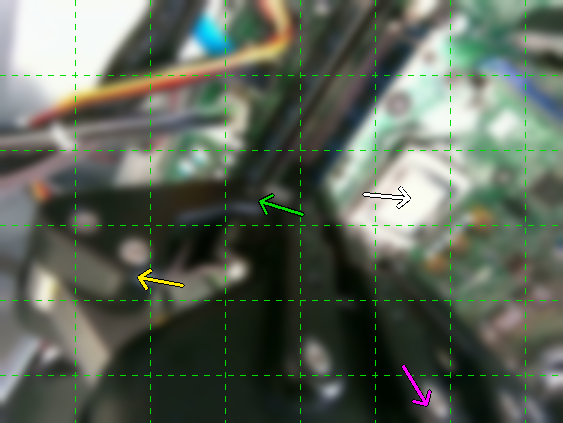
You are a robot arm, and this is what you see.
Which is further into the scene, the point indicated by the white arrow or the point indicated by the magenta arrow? The point indicated by the white arrow
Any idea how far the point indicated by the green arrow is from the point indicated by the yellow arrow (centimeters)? About 5.4cm
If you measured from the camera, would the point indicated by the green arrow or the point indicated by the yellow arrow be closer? The point indicated by the yellow arrow
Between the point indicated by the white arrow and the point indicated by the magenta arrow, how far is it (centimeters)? About 13.2cm
